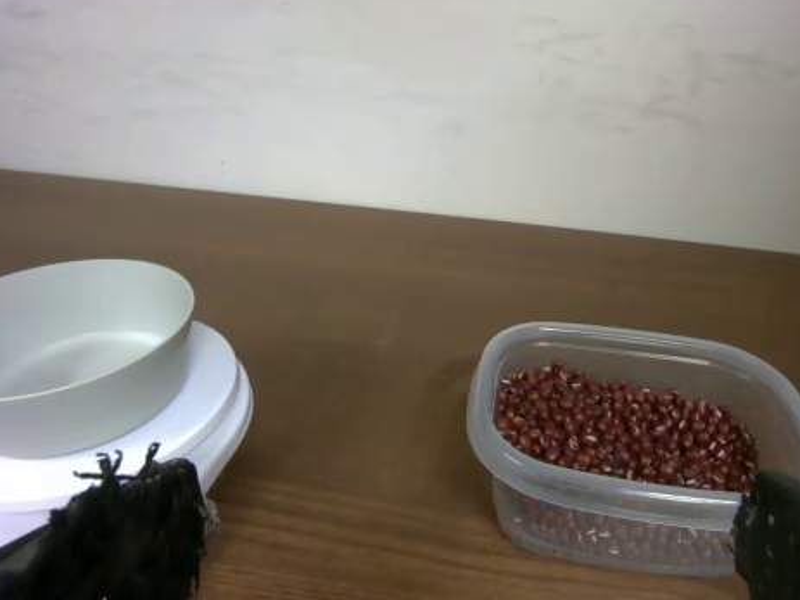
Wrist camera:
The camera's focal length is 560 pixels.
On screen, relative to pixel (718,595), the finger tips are higher.
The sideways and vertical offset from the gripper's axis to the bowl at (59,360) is 0.23 meters to the left and 0.09 meters down.
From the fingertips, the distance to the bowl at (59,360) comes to 0.31 meters.
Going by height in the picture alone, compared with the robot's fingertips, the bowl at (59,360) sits higher.
